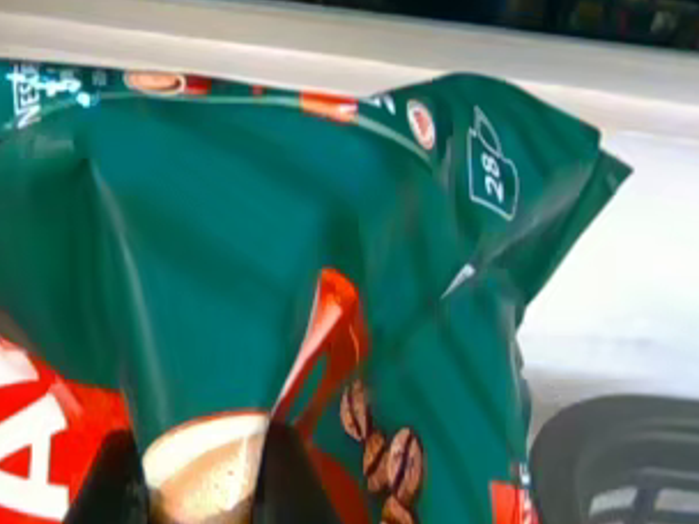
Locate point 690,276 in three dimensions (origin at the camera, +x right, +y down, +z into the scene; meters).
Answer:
(0.191, 0.007, 0.469)

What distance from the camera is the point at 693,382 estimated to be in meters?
0.509

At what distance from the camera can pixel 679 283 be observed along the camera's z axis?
0.472 metres

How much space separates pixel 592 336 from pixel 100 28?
0.356 metres

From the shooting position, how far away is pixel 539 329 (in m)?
0.498

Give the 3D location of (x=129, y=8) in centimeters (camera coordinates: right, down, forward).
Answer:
(-13.3, -15.6, 43.3)

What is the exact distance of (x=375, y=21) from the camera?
0.443 m

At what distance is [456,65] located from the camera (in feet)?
1.409

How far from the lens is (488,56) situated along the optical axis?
0.433 m

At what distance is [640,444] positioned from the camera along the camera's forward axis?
361mm

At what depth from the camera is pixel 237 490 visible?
85 millimetres

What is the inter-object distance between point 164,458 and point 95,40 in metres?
0.397

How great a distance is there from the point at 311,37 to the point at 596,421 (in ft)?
0.813

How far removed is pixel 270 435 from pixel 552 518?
0.809 feet

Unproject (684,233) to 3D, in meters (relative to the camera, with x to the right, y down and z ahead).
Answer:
(0.183, -0.017, 0.455)

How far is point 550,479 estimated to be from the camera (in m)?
0.324
